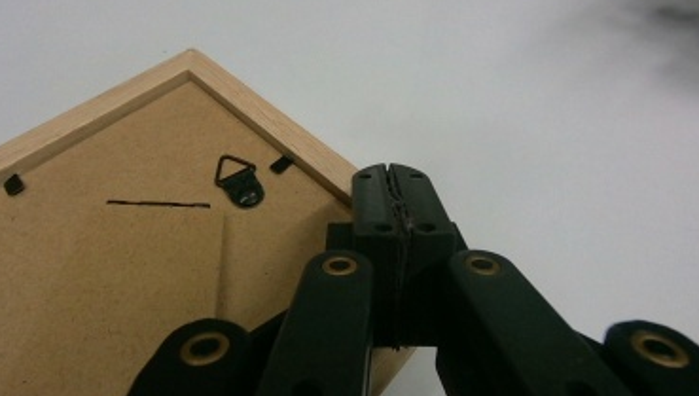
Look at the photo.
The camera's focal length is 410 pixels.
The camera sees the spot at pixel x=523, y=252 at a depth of 0.143 meters.
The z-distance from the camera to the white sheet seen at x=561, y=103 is 0.187 meters.
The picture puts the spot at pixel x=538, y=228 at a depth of 0.149 meters.
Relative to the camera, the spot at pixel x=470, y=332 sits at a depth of 0.065 meters.
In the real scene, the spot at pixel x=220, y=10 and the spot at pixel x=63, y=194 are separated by 0.124 meters, point to point.
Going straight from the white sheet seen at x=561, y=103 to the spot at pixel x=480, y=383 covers 0.164 meters.
